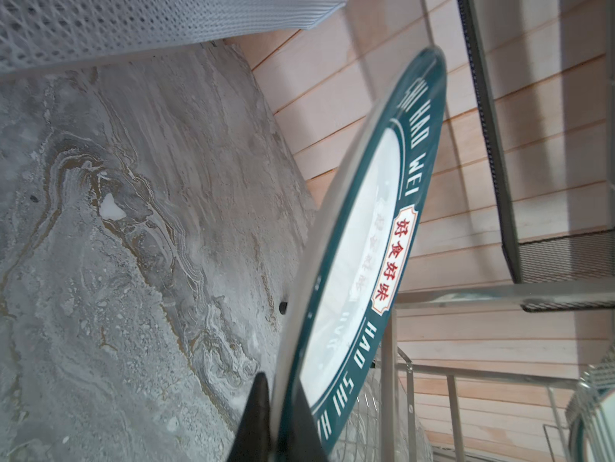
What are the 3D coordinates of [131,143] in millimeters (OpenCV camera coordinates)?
(-162, -75, 221)

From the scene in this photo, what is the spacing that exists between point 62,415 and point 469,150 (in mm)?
488

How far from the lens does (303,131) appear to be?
421 mm

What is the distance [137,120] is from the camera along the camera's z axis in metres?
0.23

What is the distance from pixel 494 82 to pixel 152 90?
0.38 metres

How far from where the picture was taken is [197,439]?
22.1 cm

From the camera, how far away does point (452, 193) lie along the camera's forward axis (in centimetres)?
41.4

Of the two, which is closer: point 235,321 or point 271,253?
point 235,321

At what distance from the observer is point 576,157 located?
1.147 ft

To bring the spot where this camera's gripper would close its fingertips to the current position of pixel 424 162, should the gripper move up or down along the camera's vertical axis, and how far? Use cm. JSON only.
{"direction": "up", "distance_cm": 9.3}

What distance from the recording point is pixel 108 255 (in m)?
0.19

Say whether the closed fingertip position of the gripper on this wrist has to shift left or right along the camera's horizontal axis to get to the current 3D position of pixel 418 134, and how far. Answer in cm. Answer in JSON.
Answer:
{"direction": "right", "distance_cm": 7.3}

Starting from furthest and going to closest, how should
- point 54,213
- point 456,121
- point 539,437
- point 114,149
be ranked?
point 539,437 → point 456,121 → point 114,149 → point 54,213

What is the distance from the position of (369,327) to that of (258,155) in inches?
10.55

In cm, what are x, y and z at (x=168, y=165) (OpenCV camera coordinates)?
(-14.1, -6.2, 24.8)

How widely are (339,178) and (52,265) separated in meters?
0.21

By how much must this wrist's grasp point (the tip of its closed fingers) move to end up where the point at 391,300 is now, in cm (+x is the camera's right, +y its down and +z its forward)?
(7.8, 0.1, 12.7)

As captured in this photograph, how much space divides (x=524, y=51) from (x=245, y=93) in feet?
1.08

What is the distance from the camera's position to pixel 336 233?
0.229 ft

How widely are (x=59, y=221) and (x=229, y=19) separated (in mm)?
173

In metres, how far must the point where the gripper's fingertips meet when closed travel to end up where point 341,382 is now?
0.10

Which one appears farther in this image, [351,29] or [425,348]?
[425,348]

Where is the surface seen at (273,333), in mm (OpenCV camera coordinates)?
(-45, 123, 327)

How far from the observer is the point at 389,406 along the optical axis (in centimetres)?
22.6

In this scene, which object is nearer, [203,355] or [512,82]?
[203,355]

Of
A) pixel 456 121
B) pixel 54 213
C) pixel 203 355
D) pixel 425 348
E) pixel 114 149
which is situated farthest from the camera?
pixel 425 348

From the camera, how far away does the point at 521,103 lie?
1.097 feet
